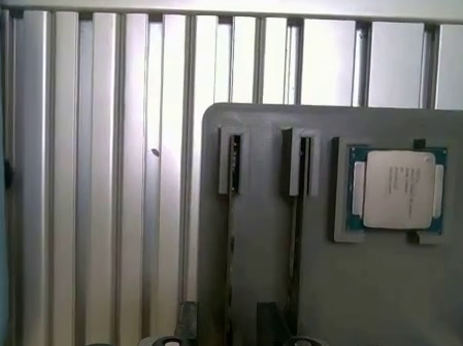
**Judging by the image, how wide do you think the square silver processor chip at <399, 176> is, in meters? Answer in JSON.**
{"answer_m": 0.039}

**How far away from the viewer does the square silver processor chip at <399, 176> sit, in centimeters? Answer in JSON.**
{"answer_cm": 21.7}

